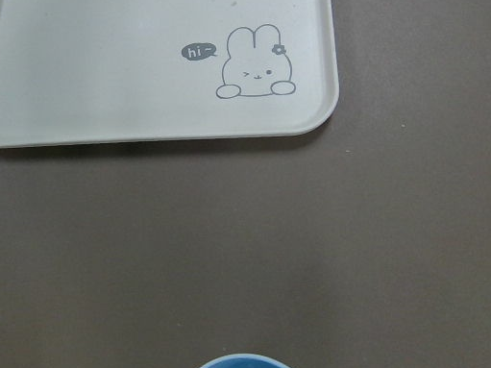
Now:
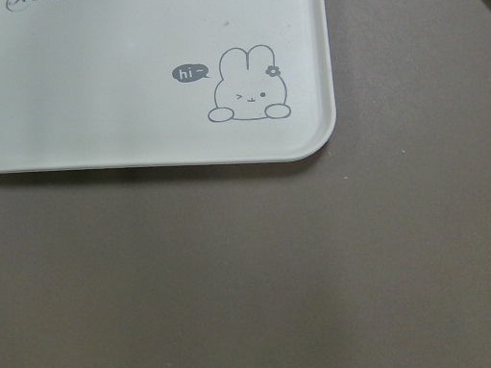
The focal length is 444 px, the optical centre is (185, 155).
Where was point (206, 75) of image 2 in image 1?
[214, 53]
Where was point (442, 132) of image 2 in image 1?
[440, 107]
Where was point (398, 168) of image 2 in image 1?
[397, 142]
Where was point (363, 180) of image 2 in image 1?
[364, 153]
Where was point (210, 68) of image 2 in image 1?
[218, 47]
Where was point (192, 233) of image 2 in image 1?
[200, 204]
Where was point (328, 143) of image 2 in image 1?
[331, 118]
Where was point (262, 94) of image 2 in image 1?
[268, 72]
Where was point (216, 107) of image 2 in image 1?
[224, 84]
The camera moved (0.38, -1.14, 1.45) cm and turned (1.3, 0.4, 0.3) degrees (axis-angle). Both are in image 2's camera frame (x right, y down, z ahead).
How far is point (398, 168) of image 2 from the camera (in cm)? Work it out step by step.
Match in image 1: (397, 142)
Lens distortion: small
Without the rotation = (397, 142) rotated by (-1.3, -0.4, -0.3) degrees = (393, 151)
Disparity in y = 151 - 168 = -17 px
Pixels from centre = 151 - 155 = -4 px
Depth = (focal length × move down - pixels from centre × move ahead) / disparity = (444 × (-1.14) - (-4) × 1.45) / (-17) = (-506.16 - (-5.8)) / (-17) = -500.36 / (-17) = 29.4 cm
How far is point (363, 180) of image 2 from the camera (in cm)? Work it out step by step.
Match in image 1: (364, 153)
Lens distortion: small
Without the rotation = (364, 153) rotated by (-1.3, -0.4, -0.3) degrees = (360, 162)
Disparity in y = 162 - 180 = -18 px
Pixels from centre = 162 - 155 = 7 px
Depth = (focal length × move down - pixels from centre × move ahead) / disparity = (444 × (-1.14) - 7 × 1.45) / (-18) = (-506.16 - 10.15) / (-18) = -516.31 / (-18) = 28.7 cm
